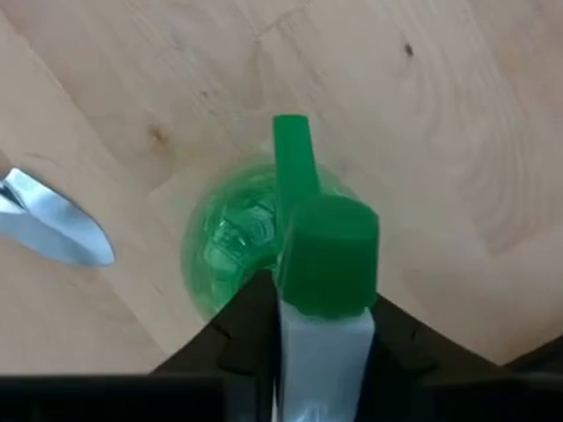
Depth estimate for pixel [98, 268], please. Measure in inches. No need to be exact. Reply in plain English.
It's 10 inches away.
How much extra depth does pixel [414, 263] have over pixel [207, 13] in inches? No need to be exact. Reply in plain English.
by 2 inches
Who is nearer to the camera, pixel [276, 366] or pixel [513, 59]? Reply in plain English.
It's pixel [276, 366].
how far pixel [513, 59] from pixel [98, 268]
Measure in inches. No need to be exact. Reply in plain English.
~10 inches
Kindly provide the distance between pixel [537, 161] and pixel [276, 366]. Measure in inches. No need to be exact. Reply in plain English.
The distance is about 9 inches.
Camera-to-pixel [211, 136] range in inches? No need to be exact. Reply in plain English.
Somewhere near 9 inches.
